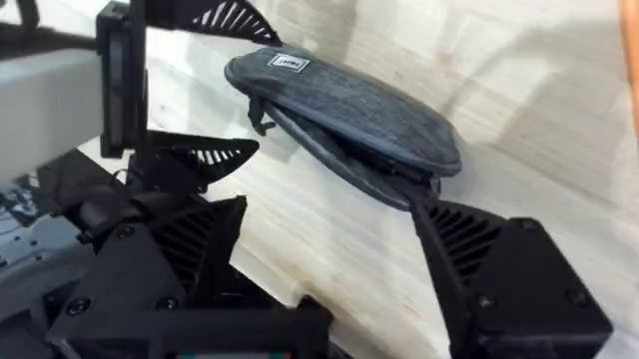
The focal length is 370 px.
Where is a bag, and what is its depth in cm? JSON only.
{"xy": [348, 100], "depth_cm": 30.4}
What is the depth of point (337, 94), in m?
0.309
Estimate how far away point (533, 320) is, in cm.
10.2
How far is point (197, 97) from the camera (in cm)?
47.1
